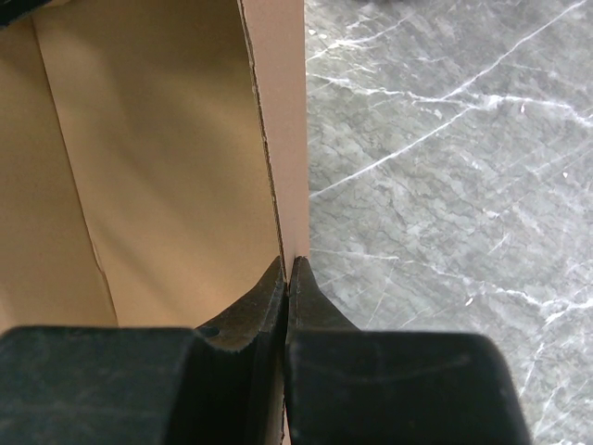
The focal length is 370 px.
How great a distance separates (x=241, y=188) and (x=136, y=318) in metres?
0.123

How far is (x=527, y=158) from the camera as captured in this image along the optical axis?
33.9 centimetres

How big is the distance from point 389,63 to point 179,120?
0.686 feet

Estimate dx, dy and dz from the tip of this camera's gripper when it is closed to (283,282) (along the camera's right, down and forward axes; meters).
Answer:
(-0.001, 0.001, -0.036)

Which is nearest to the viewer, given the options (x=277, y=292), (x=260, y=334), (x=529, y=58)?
(x=260, y=334)

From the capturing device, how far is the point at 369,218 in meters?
0.322

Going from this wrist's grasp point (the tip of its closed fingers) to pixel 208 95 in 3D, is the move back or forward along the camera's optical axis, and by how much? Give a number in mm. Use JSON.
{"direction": "forward", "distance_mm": 30}

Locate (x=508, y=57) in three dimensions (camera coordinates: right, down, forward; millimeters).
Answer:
(188, -150, 331)

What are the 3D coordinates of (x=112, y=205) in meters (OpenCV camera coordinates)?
(-0.113, -0.009, 0.214)

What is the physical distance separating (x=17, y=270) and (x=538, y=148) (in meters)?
0.423

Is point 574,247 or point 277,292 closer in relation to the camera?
point 277,292

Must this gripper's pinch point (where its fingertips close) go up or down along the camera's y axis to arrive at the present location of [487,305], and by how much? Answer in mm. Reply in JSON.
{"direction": "down", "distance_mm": 62}

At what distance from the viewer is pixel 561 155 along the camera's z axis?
0.344 m

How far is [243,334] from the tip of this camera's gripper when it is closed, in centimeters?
7.6

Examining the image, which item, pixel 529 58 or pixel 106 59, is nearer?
pixel 106 59

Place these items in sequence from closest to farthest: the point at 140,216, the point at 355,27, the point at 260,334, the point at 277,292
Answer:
the point at 260,334 → the point at 277,292 → the point at 140,216 → the point at 355,27

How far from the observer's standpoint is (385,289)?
32.8 cm

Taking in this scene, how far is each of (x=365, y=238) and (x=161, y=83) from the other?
8.12 inches

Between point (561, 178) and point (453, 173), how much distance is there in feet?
0.364

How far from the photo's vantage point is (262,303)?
0.310 ft

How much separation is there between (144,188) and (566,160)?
0.372 m

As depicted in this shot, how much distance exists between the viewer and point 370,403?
0.030 m

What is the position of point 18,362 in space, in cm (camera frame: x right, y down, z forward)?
(-2.5, 1.3, 3.2)

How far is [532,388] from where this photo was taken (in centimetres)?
35.3

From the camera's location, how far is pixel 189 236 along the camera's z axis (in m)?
0.203

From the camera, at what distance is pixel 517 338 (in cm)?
34.8

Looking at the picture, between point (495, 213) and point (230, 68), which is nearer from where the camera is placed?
point (230, 68)
